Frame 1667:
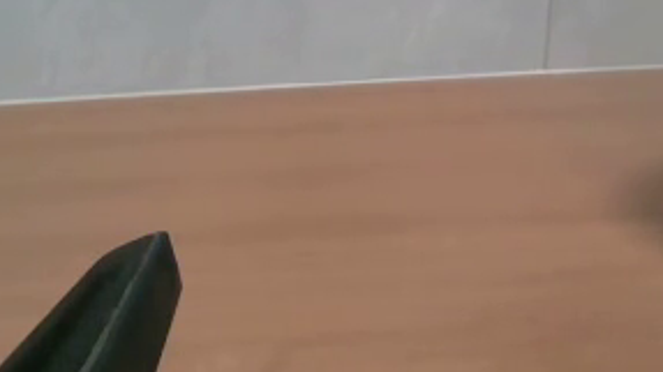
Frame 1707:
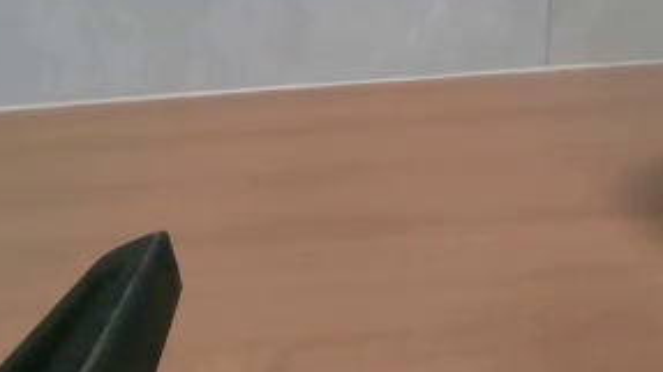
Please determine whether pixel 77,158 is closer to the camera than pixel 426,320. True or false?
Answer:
False.
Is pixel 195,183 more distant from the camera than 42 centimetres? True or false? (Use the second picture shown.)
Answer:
True.
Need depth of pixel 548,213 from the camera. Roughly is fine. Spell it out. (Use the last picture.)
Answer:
Fifty-nine centimetres.
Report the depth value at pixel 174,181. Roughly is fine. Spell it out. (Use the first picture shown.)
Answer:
Seventy centimetres.
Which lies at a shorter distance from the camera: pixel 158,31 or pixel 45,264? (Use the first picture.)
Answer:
Pixel 45,264.
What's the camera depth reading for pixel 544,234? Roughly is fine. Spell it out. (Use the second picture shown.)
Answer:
Fifty-six centimetres.
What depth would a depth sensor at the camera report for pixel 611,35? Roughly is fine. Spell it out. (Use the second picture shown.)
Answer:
Eighty-seven centimetres.
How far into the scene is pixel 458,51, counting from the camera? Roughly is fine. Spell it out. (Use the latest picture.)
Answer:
Eighty-eight centimetres.
